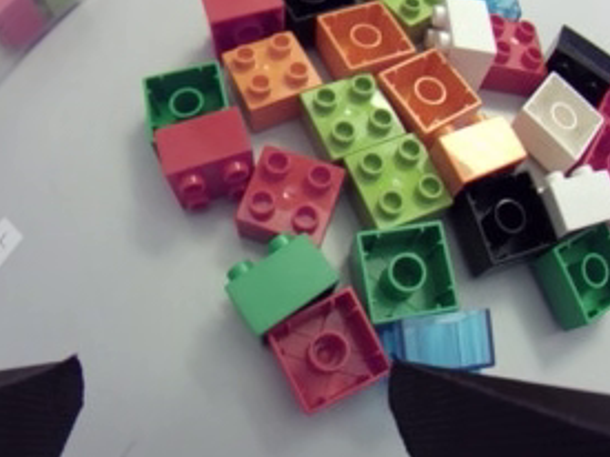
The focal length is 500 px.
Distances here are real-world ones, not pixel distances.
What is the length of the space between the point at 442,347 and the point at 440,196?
57mm

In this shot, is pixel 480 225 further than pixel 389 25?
No

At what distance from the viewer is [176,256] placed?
0.617 feet

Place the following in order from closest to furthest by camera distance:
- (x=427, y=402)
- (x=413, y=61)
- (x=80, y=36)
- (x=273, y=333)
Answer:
1. (x=427, y=402)
2. (x=273, y=333)
3. (x=413, y=61)
4. (x=80, y=36)

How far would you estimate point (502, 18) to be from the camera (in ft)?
0.681

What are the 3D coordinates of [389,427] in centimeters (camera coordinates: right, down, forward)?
(3.2, 7.1, 17.1)

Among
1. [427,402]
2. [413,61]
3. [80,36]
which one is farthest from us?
[80,36]

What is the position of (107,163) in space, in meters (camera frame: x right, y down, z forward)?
(-0.083, -0.028, 0.200)

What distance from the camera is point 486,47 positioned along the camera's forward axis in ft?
0.624

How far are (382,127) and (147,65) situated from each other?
113 millimetres

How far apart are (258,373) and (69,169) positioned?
0.385ft

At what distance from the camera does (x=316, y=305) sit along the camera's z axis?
0.161 meters

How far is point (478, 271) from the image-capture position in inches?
7.10

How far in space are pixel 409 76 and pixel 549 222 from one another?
80 mm

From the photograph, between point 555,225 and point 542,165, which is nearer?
point 555,225

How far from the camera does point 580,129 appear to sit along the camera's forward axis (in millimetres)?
195

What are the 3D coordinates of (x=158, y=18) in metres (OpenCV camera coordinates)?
(-0.070, -0.105, 0.228)

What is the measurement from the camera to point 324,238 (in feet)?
0.632

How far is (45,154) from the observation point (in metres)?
0.201

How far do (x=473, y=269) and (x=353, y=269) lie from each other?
0.047 metres

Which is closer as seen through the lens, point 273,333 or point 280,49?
point 273,333

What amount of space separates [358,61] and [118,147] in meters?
0.109

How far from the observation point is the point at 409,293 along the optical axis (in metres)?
0.169
